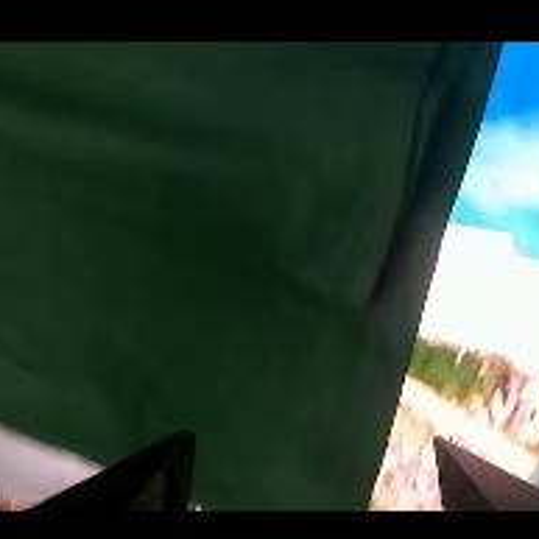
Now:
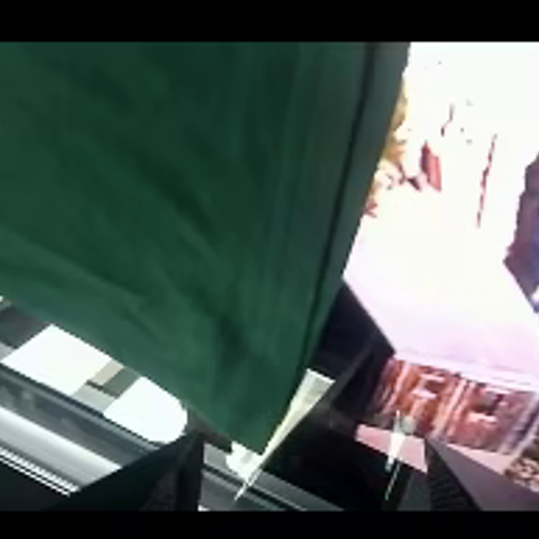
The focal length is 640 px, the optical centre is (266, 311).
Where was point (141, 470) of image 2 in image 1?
on the gripper
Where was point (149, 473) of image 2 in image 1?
on the gripper
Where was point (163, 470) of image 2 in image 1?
on the gripper
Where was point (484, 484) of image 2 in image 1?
on the gripper
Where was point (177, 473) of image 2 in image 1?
on the gripper
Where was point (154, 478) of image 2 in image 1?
on the gripper
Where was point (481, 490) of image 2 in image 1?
on the gripper
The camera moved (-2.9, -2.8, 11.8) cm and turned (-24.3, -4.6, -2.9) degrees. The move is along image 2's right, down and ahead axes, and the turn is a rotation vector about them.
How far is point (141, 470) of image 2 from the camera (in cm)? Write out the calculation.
In image 1: it moves with the camera, so can't triangulate
Depth by eye ≈ 13.4 cm
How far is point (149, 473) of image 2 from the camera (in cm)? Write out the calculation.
In image 1: it moves with the camera, so can't triangulate
Depth by eye ≈ 13.3 cm
